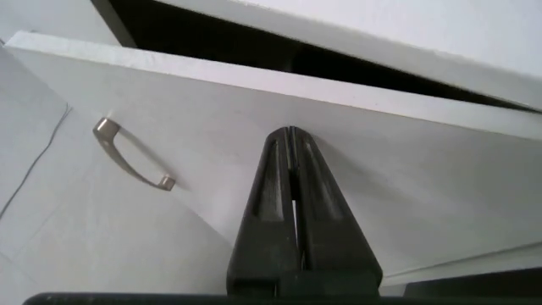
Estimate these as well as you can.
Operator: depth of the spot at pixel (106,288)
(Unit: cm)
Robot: 86 cm
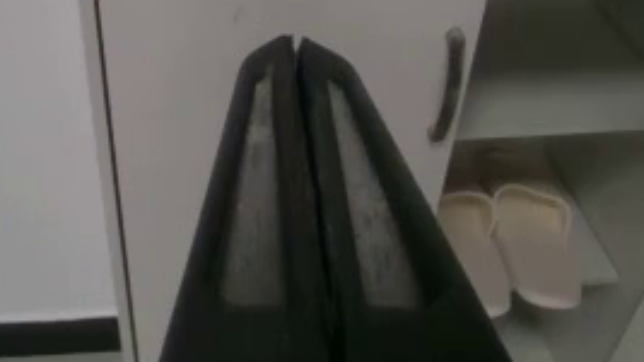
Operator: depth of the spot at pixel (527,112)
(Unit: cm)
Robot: 74 cm
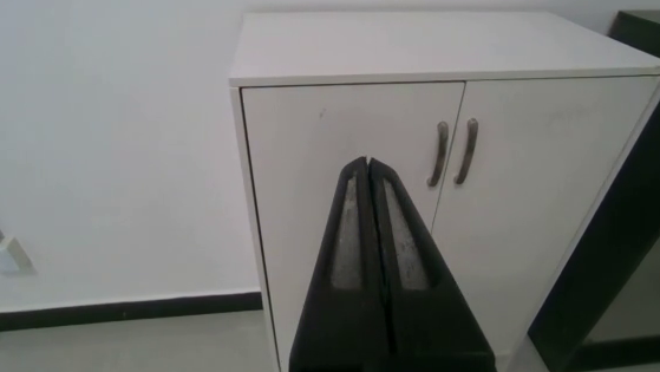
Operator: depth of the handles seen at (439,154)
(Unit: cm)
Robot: 48 cm
